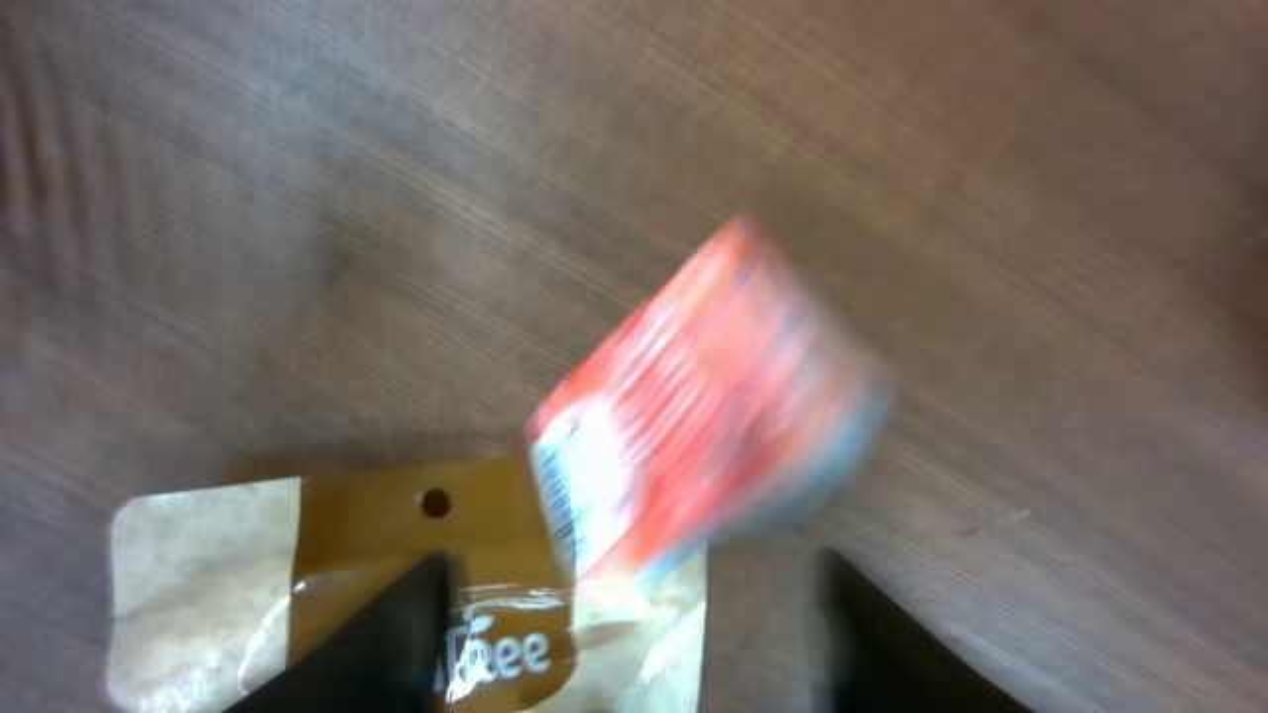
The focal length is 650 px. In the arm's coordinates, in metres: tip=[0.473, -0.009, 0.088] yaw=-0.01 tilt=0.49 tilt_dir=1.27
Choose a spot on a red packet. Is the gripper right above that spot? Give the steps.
Red packet: pixel (702, 432)
Spot straight below the gripper: (581, 472)
Offset right in the image ≈ 0.038 m
Offset up in the image ≈ 0.011 m
Image right, in the arm's axes = (cos(yaw), sin(yaw)) = (cos(-0.01), sin(-0.01)) = (1.000, -0.010)
Image up, in the arm's axes = (-sin(yaw), cos(yaw)) = (0.010, 1.000)
Move = offset right · image right + offset up · image up = 0.038 · (1.000, -0.010) + 0.011 · (0.010, 1.000) = (0.038, 0.011) m
Goal = tip + move = (0.473, -0.009) + (0.038, 0.011) = (0.511, 0.002) m
Length of the move = √(0.038² + 0.011²) = 0.040 m
Lined up (within 0.02 m)? 0.040 ≥ 0.02, so no
